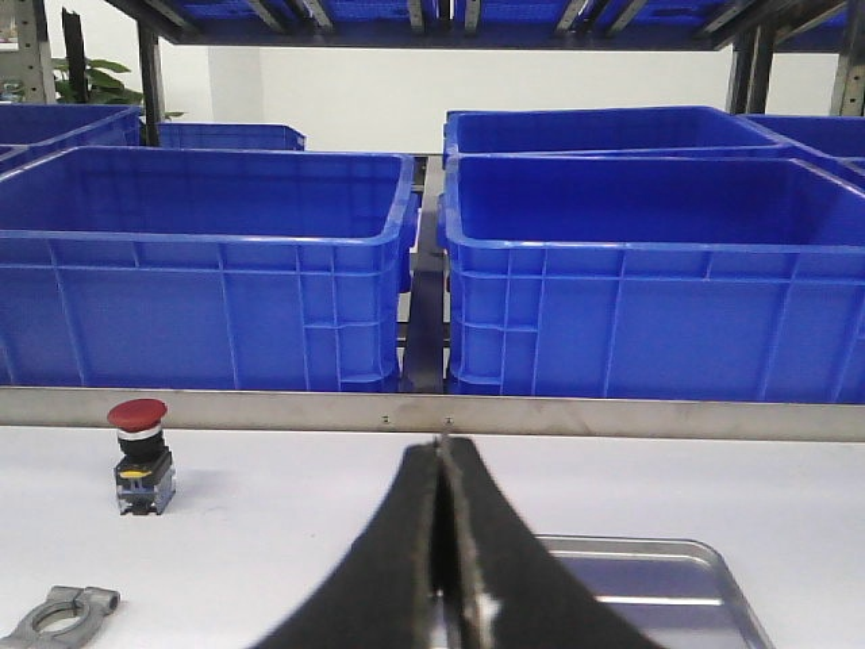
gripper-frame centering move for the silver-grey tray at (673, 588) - right by 14.2 cm / down by 22.6 cm
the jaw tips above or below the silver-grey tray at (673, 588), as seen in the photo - above
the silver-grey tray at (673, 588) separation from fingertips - 34.6 cm
